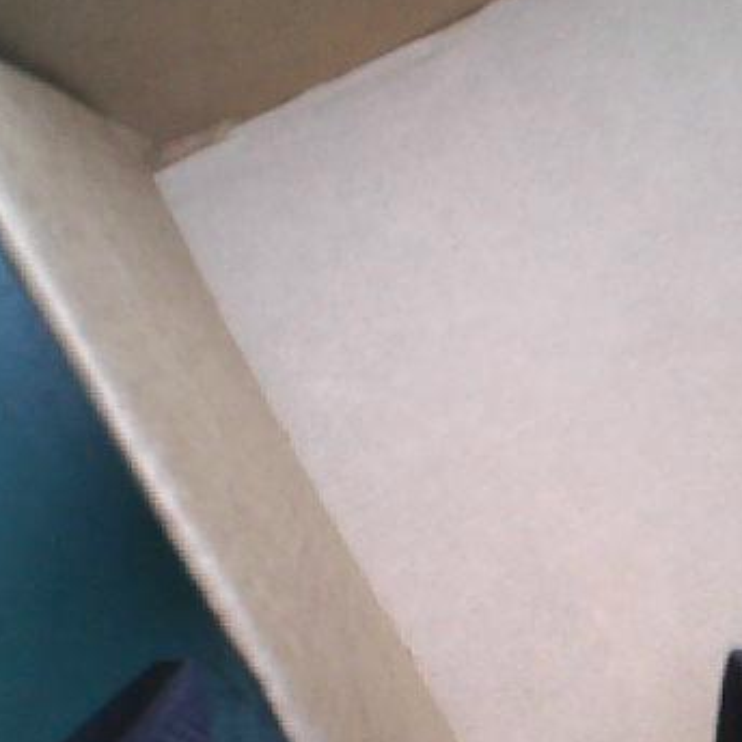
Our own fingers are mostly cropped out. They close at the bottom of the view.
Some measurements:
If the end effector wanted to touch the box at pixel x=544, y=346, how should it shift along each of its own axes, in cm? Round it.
right: 2 centimeters, up: 1 centimeter, forward: 13 centimeters
